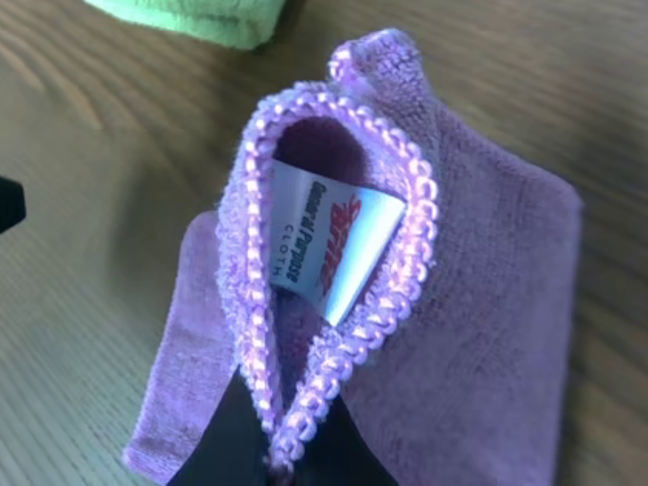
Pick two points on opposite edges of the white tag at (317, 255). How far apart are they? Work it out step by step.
Physical span ≈ 2.1 cm
Edges: (305, 297), (340, 183)
Span in the image = √((340 - 305)² + (297 - 183)²) = 119 px
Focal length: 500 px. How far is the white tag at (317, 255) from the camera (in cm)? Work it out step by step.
Depth = focal length × physical span / span in the image = 500 × 2.1 / 119 = 8.8 cm
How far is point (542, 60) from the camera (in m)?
0.211
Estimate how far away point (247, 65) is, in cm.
26.5
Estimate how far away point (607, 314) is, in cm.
17.7
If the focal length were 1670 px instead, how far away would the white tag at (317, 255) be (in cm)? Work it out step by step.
Depth = focal length × physical span / span in the image = 1670 × 2.1 / 119 = 29.5 cm
